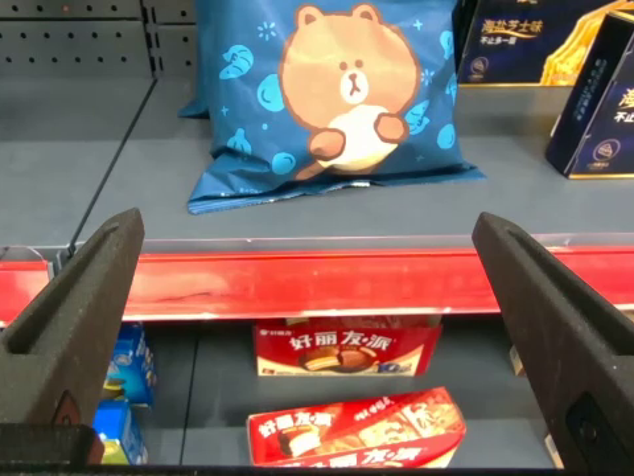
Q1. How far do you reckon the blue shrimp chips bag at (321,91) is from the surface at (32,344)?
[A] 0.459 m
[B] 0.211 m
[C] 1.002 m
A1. B

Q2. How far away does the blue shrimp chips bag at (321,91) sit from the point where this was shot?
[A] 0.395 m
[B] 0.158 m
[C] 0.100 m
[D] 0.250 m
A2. D

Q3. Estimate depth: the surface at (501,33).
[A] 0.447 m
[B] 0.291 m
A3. A

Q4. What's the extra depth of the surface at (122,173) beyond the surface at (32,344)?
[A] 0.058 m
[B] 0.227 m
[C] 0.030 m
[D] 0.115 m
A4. B

